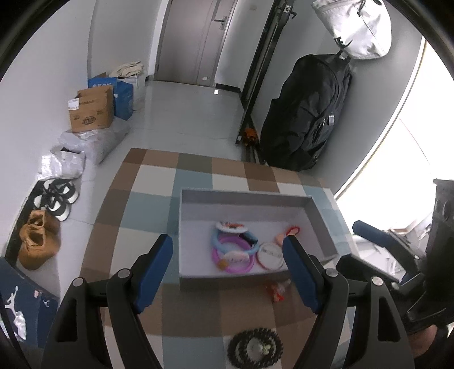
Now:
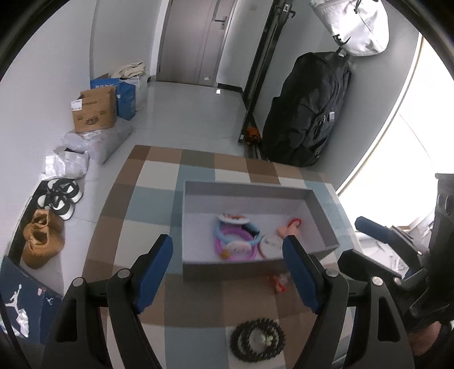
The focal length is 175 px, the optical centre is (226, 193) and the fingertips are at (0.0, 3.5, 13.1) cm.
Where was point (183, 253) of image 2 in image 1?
[180, 263]
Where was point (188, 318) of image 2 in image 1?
[186, 328]
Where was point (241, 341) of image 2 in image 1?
[239, 350]
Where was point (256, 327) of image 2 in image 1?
[254, 337]
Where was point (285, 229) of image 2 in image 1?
[284, 236]
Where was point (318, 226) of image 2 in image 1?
[316, 234]
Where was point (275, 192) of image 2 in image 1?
[274, 200]
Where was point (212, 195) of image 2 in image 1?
[209, 203]
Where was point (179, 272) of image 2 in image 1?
[176, 282]
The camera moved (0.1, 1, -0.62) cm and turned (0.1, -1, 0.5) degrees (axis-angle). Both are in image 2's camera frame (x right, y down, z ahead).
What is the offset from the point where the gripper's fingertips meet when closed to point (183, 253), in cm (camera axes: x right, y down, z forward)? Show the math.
In image 1: (180, 263)
Lens distortion: too large to triangulate
Depth ≈ 13.4 cm
Right of the camera ≈ -3.5 cm
Down from the camera ≈ 4.8 cm
From the fingertips = (right, down, depth) − fingertips = (-3.5, 4.8, 13.4) − (0.0, 3.5, 13.1) = (-3.5, 1.3, 0.3) cm
Would the fingertips close on that exact spot? maybe
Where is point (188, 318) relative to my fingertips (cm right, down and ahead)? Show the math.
In image 1: (186, 328)
Lens distortion: too large to triangulate
Depth ≈ 14.3 cm
Right of the camera ≈ -3.9 cm
Down from the camera ≈ 12.8 cm
From the fingertips = (right, down, depth) − fingertips = (-3.9, 12.8, 14.3) − (0.0, 3.5, 13.1) = (-3.9, 9.3, 1.2) cm
Would the fingertips close on that exact spot? no
